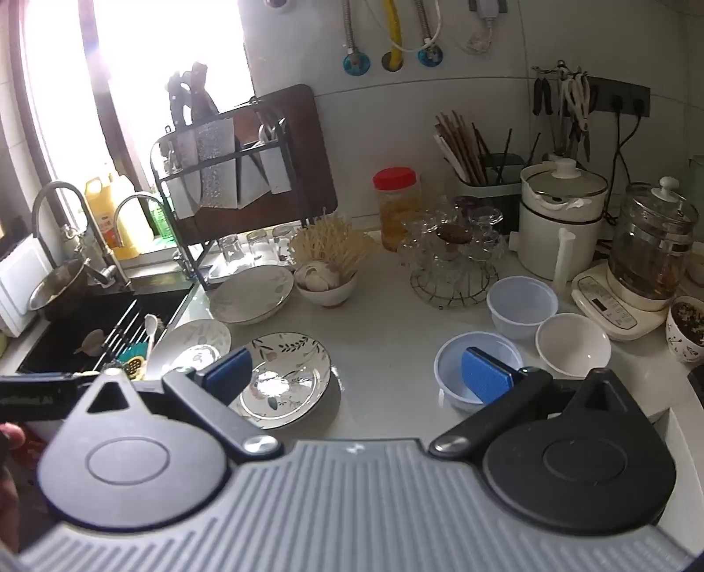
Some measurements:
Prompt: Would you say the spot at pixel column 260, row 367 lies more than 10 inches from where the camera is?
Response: yes

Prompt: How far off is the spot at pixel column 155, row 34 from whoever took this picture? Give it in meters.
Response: roughly 0.576 meters

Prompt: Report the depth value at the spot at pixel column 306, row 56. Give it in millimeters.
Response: roughly 572 millimeters

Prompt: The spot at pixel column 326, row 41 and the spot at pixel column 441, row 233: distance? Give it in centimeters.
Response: roughly 46.6 centimeters

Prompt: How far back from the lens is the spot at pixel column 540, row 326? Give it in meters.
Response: roughly 0.406 meters

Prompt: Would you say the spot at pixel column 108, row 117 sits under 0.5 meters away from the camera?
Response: no

